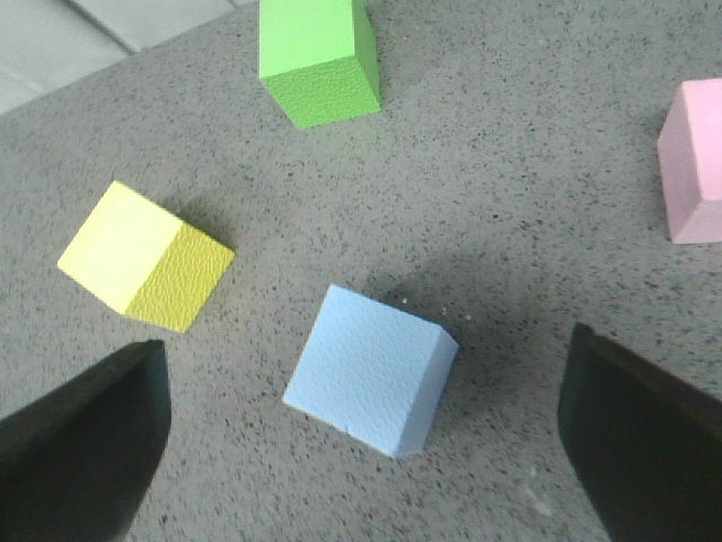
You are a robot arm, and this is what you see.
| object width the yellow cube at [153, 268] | 6.0 centimeters |
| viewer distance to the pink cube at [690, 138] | 24.8 centimeters |
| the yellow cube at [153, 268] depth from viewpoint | 30.8 centimeters |
